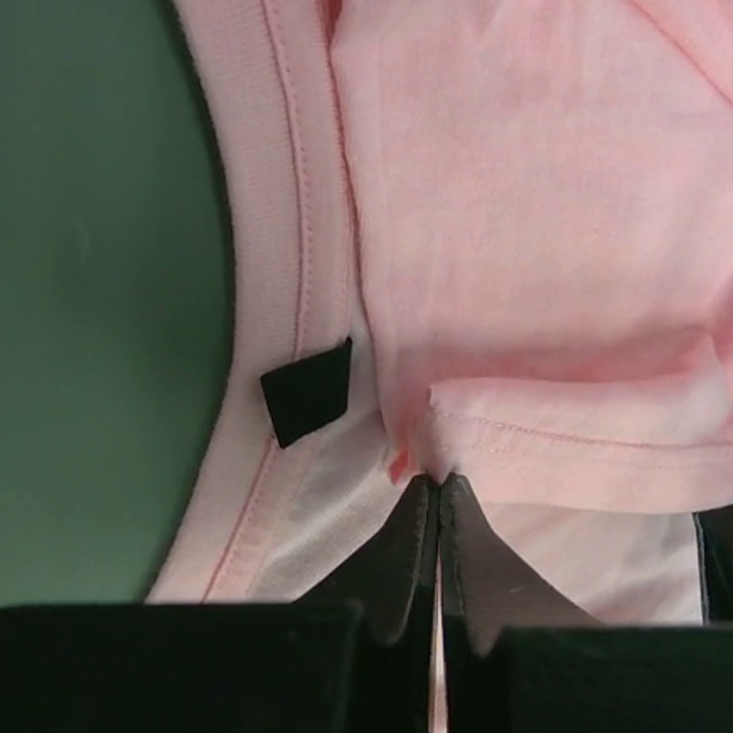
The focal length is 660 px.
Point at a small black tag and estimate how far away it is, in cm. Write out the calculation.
Position in the image: (307, 388)
Opposite edges: (269, 413), (350, 378)
Size in pixels = √((350 − 269)² + (413 − 378)²) = 88 px
Actual size ≈ 1.8 cm
Distance from the camera = focal length × actual size ÷ size in pixels = 660 × 1.8 ÷ 88 = 13.5 cm
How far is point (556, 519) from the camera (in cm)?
21.7
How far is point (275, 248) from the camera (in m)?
0.12
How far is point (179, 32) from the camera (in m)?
0.09
